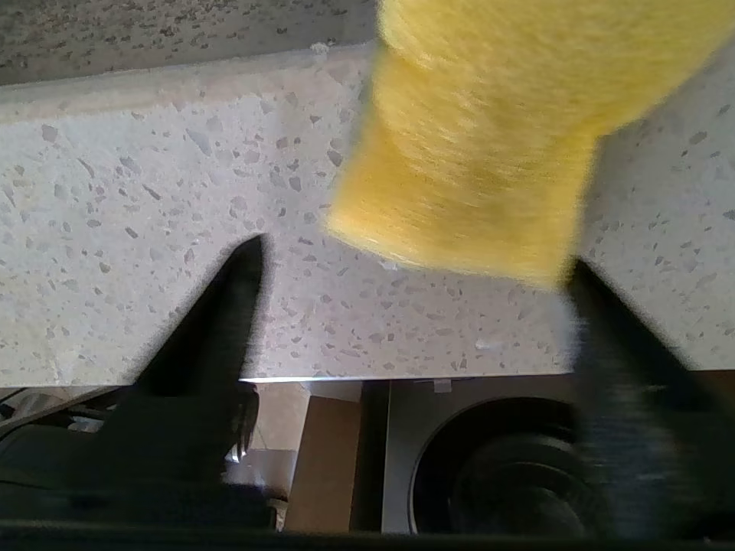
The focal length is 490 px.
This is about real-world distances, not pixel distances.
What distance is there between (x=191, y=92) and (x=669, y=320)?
15.0 centimetres

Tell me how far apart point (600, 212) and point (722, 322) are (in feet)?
0.205

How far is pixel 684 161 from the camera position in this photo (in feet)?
0.386

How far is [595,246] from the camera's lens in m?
0.134

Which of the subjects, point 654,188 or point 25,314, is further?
point 25,314

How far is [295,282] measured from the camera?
0.499 feet

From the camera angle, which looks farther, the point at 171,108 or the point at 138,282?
the point at 138,282

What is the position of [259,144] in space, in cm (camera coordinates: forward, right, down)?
(12.5, -2.7, -3.3)

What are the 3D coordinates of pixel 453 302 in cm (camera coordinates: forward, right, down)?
(15.3, 2.7, 0.8)

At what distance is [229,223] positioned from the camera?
0.461 ft

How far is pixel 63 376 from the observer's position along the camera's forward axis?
187 millimetres

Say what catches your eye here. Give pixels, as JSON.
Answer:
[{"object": "yellow sponge", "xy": [483, 154]}]

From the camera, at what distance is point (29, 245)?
0.150 meters

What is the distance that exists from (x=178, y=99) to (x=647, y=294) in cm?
13.8

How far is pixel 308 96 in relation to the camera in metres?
0.116

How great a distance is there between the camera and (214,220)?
5.51 inches

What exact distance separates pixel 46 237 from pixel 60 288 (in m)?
0.020
